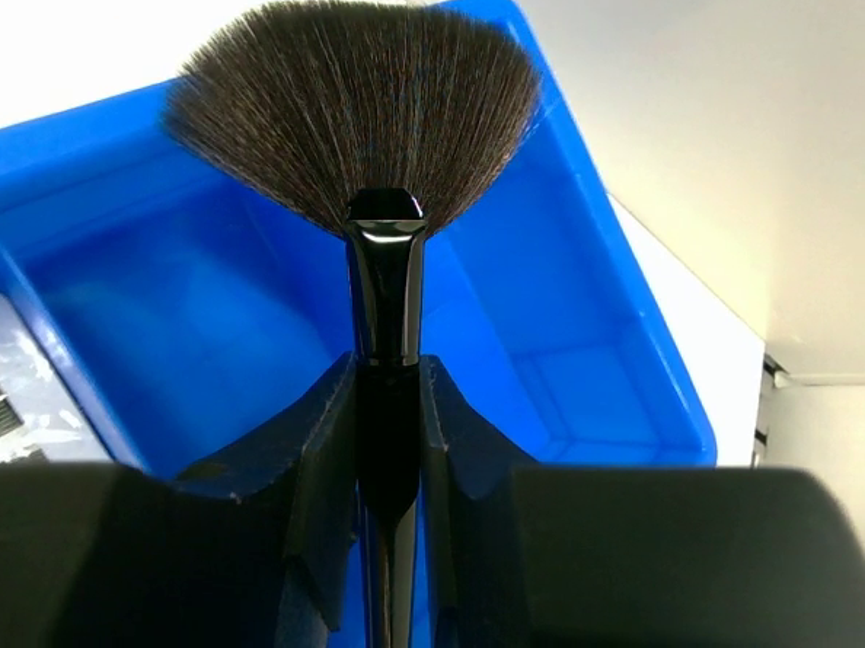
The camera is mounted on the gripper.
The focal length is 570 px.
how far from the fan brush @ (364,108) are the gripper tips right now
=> About 7 cm.
